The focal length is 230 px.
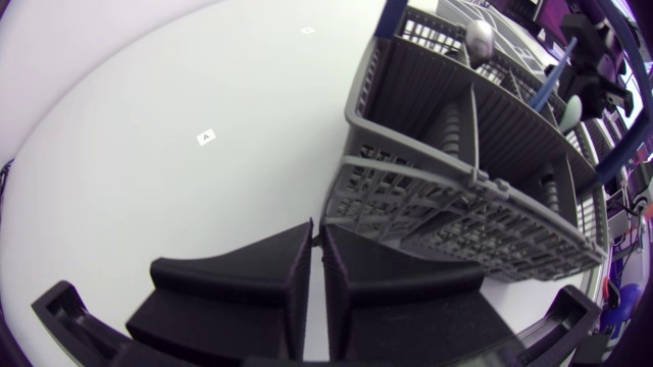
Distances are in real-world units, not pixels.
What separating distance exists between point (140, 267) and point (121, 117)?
19.7 centimetres

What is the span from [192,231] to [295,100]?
164mm

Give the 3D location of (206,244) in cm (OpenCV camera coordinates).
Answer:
(-8.7, 6.1, 16.0)

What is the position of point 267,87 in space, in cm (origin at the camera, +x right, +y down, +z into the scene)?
(-5.5, -9.0, 24.6)

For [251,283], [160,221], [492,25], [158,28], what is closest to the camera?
[251,283]

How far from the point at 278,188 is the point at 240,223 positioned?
0.140ft

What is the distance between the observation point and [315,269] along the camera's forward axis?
157 millimetres

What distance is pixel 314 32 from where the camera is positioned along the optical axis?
31.7 centimetres

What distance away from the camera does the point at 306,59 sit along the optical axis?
276 mm

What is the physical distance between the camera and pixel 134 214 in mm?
163

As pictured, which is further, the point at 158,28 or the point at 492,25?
the point at 492,25

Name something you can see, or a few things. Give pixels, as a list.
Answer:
- basket wall [459, 218]

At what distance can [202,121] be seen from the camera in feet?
0.714

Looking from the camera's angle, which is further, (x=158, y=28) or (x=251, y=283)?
(x=158, y=28)

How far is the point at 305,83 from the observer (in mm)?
252

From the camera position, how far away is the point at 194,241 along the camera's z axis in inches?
6.30

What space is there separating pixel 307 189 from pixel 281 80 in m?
0.140

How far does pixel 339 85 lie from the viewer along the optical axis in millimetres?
254
